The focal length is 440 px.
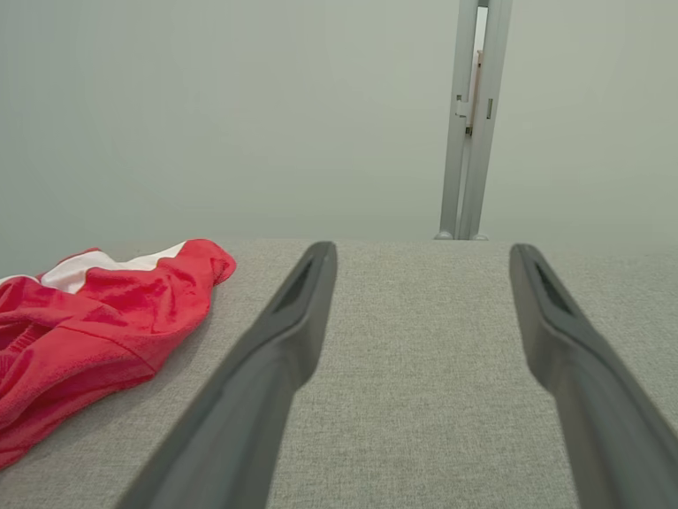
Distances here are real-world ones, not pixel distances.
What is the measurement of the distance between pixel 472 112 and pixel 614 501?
30.12 inches

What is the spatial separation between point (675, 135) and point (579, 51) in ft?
0.865

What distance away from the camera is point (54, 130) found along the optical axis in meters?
0.793

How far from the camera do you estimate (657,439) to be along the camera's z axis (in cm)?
5.5

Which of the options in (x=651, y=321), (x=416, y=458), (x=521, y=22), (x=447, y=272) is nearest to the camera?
(x=416, y=458)

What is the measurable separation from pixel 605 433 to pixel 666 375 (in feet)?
1.008

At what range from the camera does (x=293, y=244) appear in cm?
51.4

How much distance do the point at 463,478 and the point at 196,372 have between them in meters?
0.191

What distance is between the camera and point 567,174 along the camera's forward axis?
0.762 metres

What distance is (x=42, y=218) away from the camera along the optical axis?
0.868m

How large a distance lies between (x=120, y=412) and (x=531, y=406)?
0.854 ft

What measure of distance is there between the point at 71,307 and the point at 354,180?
527mm

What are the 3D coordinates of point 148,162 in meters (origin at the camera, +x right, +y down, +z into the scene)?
(-0.331, -0.164, 0.810)

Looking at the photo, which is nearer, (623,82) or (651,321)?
(651,321)

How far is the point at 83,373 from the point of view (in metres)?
0.276

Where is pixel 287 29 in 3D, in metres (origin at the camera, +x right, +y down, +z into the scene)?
(-0.082, -0.363, 0.698)

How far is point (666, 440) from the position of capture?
0.180 ft

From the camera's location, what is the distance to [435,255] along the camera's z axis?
18.60 inches

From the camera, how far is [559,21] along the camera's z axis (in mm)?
647

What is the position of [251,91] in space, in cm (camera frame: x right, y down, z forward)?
(-14.5, -27.6, 74.5)

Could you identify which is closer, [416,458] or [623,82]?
[416,458]

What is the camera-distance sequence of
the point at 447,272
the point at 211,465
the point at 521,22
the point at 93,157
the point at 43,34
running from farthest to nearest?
the point at 93,157, the point at 43,34, the point at 521,22, the point at 447,272, the point at 211,465

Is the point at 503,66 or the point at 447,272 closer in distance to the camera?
the point at 447,272
